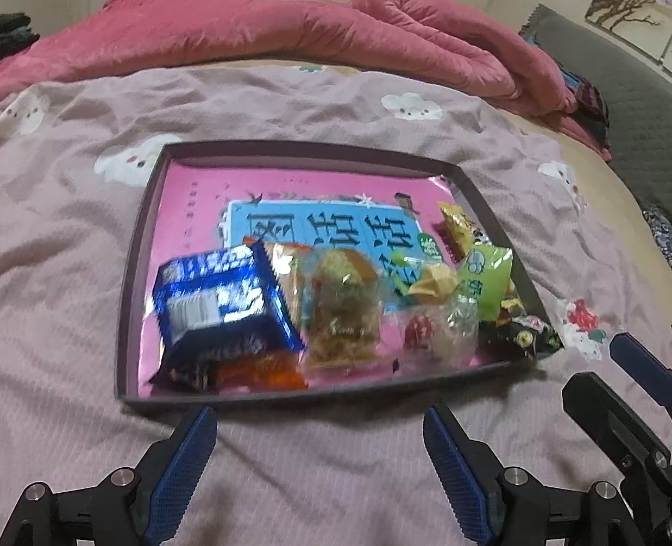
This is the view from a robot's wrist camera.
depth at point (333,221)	27.8 cm
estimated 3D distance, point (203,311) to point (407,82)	50.0 cm
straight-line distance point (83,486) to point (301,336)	14.9 cm
